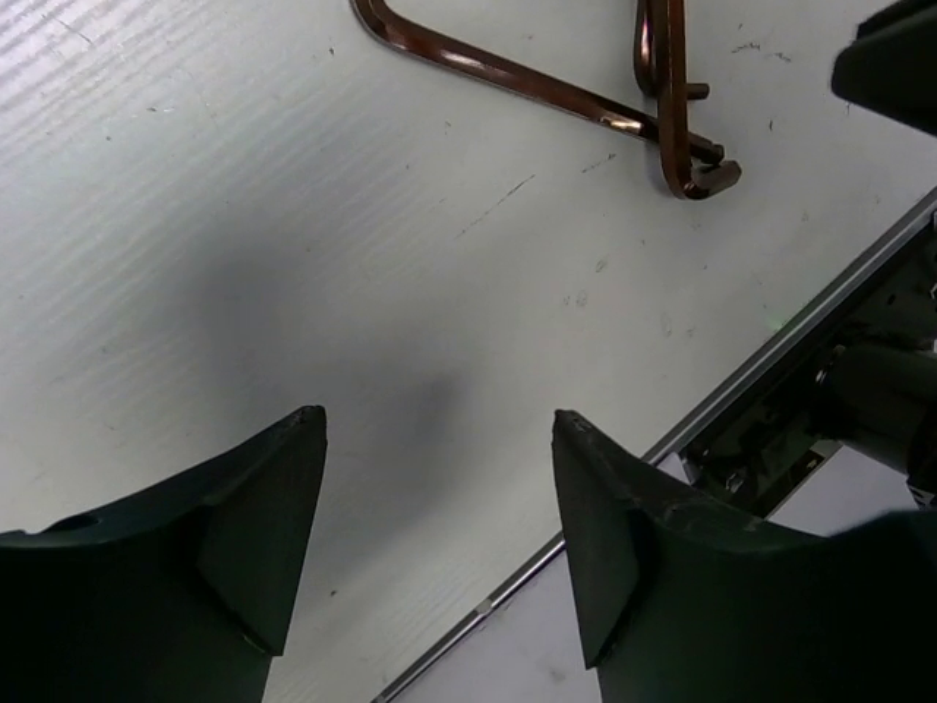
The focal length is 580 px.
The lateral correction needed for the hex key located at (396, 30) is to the left.
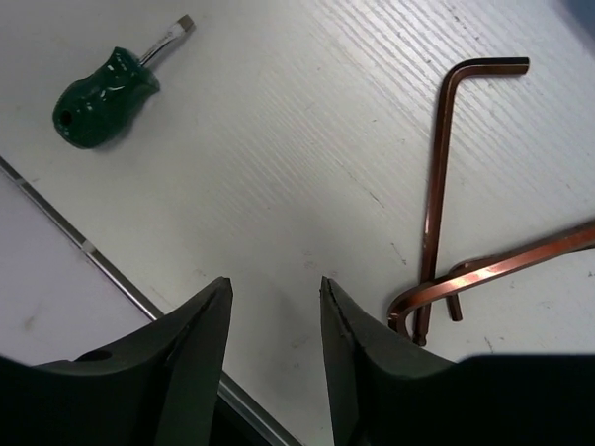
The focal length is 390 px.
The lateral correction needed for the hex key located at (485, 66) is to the right.
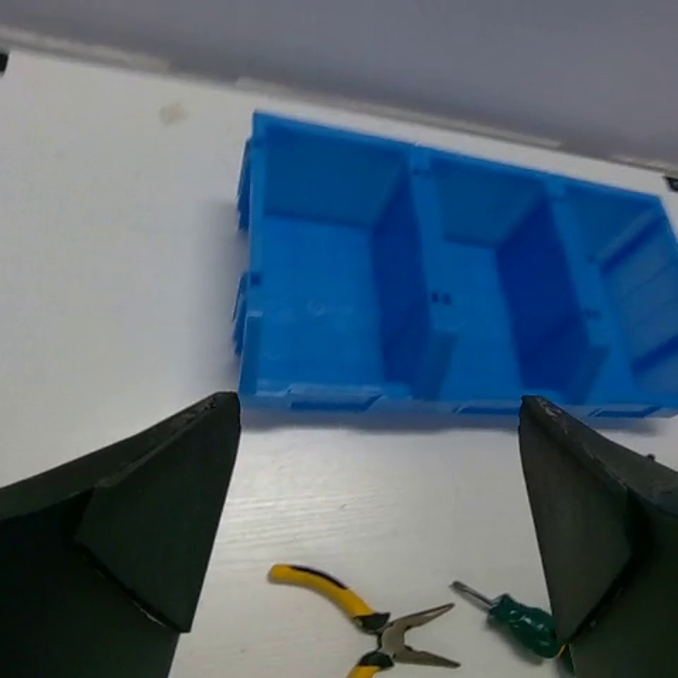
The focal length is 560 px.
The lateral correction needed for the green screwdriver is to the right.
